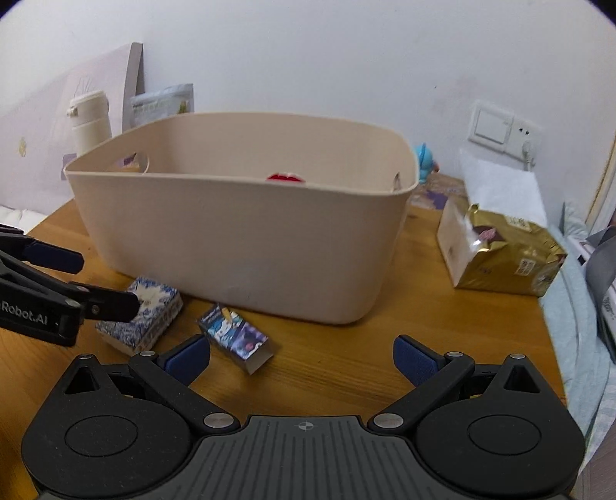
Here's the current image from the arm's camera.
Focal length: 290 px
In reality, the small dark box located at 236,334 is 0.024 m wide.
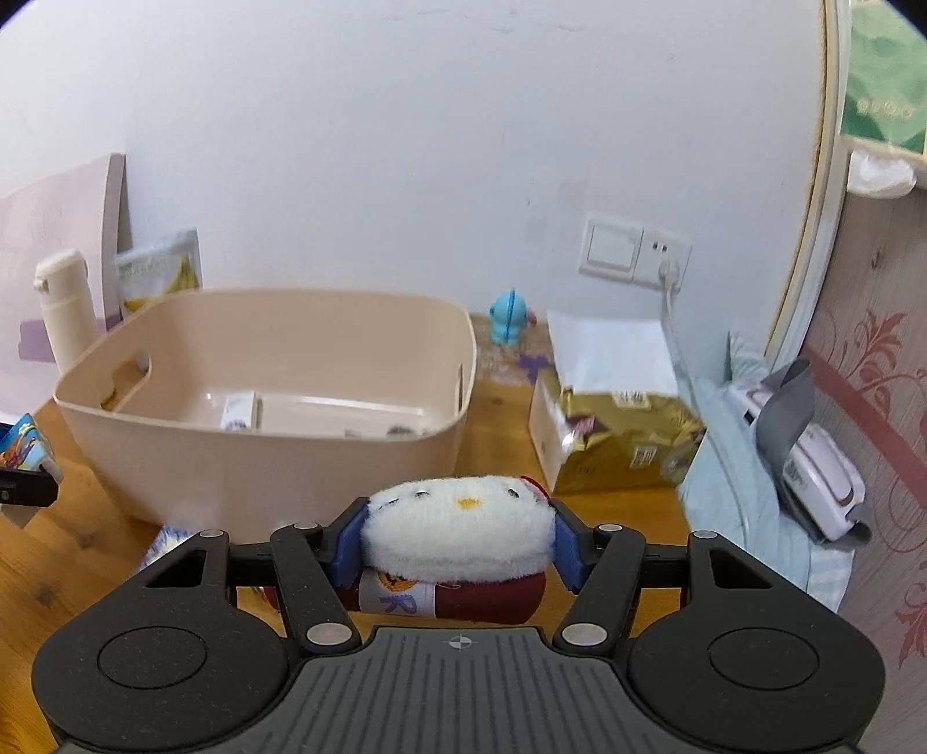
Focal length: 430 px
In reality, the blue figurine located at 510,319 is 0.050 m wide.
